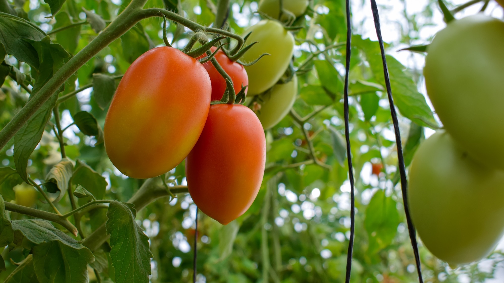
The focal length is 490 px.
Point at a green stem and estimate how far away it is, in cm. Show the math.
Location: (139, 204)
Endpoints: (84, 245), (186, 186)
Apparent span = sqrt((186 - 84)^2 + (245 - 186)^2) = 118 px
True span ≈ 9.2 cm
Distance = focal length * true span / apparent span = 490 * 9.2 / 118 = 38.2 cm
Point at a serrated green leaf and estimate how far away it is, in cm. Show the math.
Location: (31, 136)
Endpoints: (16, 169), (55, 92)
Apparent span = sqrt((55 - 16)^2 + (169 - 92)^2) = 86 px
True span ≈ 5.4 cm
Distance = focal length * true span / apparent span = 490 * 5.4 / 86 = 30.8 cm
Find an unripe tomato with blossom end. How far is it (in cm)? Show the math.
Location: (156, 113)
Endpoints: (128, 175), (185, 54)
Apparent span = sqrt((185 - 128)^2 + (175 - 54)^2) = 134 px
True span ≈ 7.4 cm
Distance = focal length * true span / apparent span = 490 * 7.4 / 134 = 27.1 cm
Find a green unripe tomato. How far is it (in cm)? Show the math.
Location: (269, 63)
Endpoints: (258, 93), (275, 22)
Apparent span = sqrt((275 - 258)^2 + (93 - 22)^2) = 73 px
True span ≈ 6.0 cm
Distance = focal length * true span / apparent span = 490 * 6.0 / 73 = 40.3 cm
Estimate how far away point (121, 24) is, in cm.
28.2
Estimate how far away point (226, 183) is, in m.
0.29
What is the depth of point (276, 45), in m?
0.40
